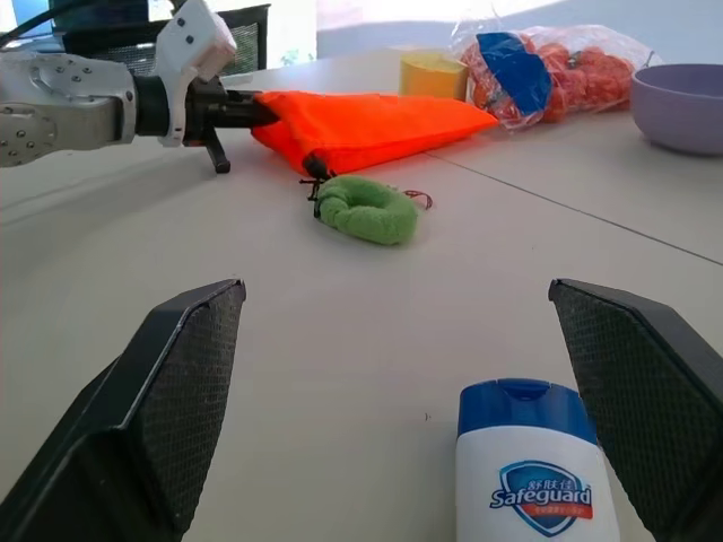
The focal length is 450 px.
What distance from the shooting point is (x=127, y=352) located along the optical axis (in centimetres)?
6.6

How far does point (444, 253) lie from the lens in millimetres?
272

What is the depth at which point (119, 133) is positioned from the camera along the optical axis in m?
0.325

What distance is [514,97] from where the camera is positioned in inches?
17.14

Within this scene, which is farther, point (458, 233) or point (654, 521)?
point (458, 233)

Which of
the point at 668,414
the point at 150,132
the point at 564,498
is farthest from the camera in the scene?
the point at 150,132

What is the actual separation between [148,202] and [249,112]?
0.112m

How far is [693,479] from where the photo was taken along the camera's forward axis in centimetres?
6.0

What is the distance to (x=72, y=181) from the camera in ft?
1.281

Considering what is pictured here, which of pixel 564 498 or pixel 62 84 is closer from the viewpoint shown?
pixel 564 498

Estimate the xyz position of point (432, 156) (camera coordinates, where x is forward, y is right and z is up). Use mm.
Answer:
(407, 69, 104)

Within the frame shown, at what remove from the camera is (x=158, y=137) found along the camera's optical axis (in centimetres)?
35.3

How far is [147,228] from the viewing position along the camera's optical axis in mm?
314

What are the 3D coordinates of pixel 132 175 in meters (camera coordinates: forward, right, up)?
(0.393, -0.198, 0.084)

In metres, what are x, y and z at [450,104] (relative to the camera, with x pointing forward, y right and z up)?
(0.425, 0.090, 0.159)

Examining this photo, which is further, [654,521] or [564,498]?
[564,498]

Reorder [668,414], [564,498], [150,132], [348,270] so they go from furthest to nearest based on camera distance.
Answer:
[150,132]
[348,270]
[564,498]
[668,414]

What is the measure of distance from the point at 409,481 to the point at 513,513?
38 millimetres

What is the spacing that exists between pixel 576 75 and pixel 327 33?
0.786 m

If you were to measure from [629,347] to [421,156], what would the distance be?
35.4cm

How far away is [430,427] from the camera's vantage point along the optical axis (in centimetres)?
17.1

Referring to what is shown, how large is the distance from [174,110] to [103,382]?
12.70 inches

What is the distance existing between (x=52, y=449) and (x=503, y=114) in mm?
461
